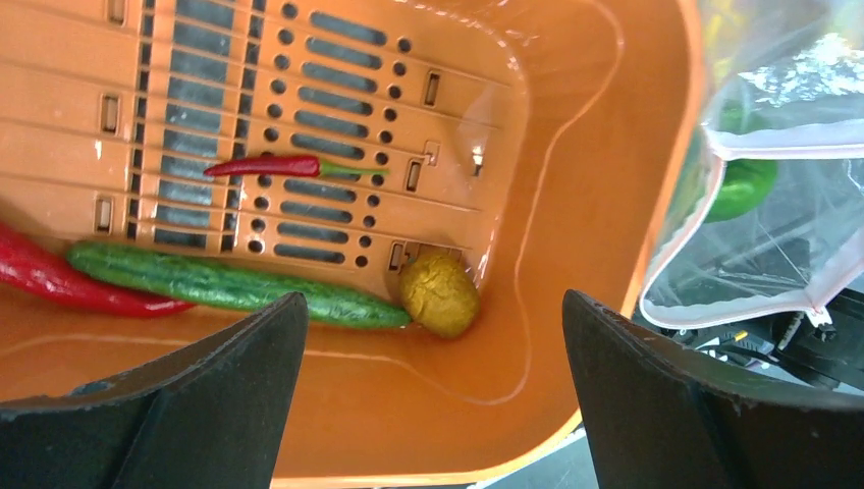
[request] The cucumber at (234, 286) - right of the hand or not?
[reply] No
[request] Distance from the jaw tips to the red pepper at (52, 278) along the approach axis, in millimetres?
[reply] The red pepper at (52, 278): 70 mm.
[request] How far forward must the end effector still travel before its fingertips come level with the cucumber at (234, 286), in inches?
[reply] About 3.1 in, forward only.
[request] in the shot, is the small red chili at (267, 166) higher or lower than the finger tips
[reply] In the shot, the small red chili at (267, 166) appears higher than the finger tips.
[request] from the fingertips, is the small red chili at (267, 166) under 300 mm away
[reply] Yes
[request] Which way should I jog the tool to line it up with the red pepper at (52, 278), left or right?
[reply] Left, as far as I can tell.
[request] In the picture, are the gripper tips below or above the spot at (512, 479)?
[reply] The gripper tips appear above the spot at (512, 479) in the picture.
